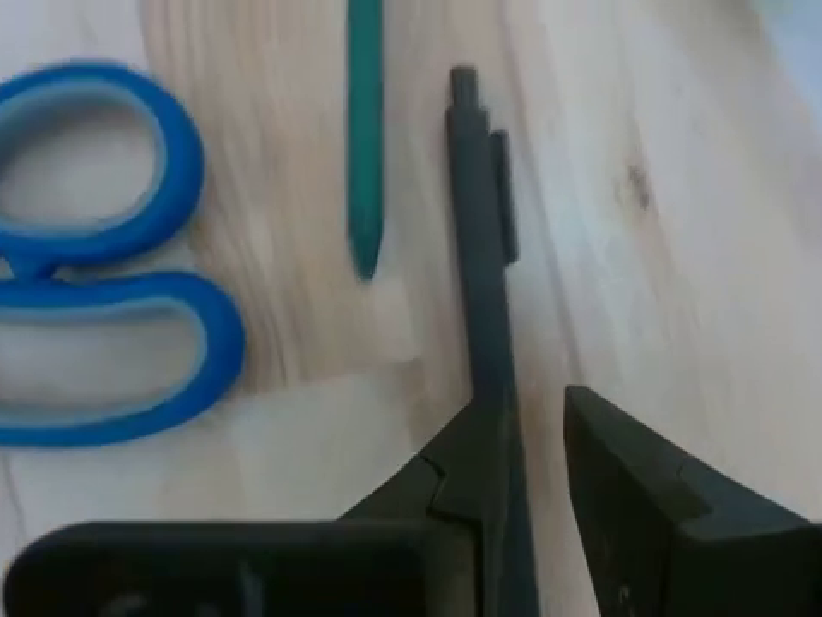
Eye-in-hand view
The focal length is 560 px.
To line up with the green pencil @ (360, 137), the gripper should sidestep left.
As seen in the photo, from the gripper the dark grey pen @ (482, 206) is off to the left.
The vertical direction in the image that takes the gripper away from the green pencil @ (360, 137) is down.
